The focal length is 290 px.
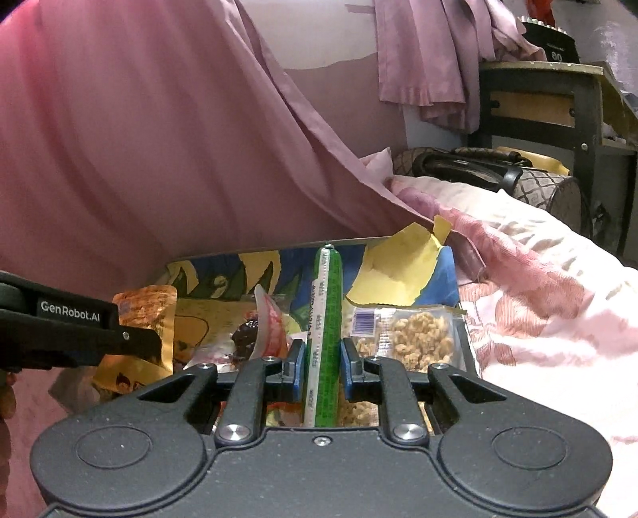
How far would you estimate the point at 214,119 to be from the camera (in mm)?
328

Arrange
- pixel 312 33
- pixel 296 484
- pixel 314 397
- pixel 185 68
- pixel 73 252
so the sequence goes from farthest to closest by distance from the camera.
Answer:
pixel 312 33, pixel 73 252, pixel 185 68, pixel 314 397, pixel 296 484

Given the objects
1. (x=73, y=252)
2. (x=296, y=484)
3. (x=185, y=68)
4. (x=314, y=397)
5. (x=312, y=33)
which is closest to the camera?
(x=296, y=484)

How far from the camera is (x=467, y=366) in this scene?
0.514 feet

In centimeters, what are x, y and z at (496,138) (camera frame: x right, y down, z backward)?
(42.9, -33.6, -58.6)

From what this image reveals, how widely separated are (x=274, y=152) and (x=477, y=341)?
290 millimetres

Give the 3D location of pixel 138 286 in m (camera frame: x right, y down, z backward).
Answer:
(-0.282, 0.018, -0.399)

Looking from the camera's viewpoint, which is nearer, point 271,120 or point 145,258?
point 271,120

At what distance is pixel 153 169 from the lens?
1.041 ft

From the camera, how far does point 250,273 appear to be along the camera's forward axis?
1.147 ft

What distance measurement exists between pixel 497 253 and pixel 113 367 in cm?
32.9

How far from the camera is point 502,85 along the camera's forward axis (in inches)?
19.32

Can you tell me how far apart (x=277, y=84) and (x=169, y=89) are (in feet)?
0.467

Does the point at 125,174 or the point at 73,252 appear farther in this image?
the point at 73,252

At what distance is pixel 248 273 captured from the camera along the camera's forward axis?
35.1 centimetres

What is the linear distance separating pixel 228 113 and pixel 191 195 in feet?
0.380

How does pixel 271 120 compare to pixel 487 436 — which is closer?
pixel 487 436

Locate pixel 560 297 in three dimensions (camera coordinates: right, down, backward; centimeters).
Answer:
(20.3, 1.9, -19.4)

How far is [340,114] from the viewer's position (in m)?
0.523

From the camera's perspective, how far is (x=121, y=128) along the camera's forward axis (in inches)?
10.75

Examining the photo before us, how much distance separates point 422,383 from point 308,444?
50 mm

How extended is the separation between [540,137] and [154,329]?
73.6cm

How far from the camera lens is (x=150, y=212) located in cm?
34.1
